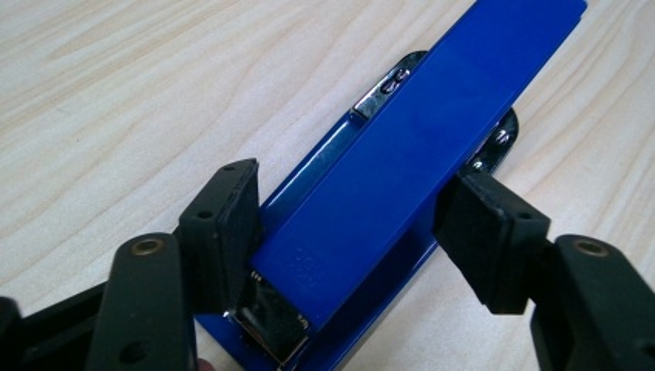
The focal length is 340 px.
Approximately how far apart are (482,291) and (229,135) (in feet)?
0.338

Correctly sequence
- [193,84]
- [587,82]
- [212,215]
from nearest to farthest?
1. [212,215]
2. [193,84]
3. [587,82]

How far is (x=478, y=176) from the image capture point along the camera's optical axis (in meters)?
0.084

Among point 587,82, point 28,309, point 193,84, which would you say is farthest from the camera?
point 587,82

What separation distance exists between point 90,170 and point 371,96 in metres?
0.109

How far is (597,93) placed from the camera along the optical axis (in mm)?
159

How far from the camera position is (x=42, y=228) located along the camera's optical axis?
0.113 m

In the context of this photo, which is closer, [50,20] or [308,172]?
[308,172]

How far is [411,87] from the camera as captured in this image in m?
0.085

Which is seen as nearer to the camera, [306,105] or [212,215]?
[212,215]

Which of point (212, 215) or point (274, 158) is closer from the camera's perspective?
point (212, 215)

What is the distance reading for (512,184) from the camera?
0.447ft

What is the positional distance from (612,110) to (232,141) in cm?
17.4

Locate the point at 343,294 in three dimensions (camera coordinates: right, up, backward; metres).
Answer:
(0.004, -0.025, -0.078)

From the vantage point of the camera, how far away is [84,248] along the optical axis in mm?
112

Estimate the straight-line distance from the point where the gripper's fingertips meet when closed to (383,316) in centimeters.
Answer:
4.3

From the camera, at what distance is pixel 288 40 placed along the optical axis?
0.498ft

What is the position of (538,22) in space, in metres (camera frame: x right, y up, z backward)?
(0.054, 0.042, -0.086)

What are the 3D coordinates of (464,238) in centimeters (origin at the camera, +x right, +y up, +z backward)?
(3.4, -1.3, -8.3)

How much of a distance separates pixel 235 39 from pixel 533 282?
0.144 m

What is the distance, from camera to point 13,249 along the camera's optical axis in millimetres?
110

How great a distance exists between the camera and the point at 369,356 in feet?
0.358

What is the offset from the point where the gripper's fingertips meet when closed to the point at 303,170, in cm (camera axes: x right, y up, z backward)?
(-1.9, 0.7, -1.3)

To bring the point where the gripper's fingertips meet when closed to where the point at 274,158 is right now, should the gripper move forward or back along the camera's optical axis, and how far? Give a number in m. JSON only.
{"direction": "forward", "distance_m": 0.019}

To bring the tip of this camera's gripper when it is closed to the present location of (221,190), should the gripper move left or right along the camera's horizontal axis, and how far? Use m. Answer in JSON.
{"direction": "left", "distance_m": 0.035}

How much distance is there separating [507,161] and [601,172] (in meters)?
0.043

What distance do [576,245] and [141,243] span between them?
0.088 meters
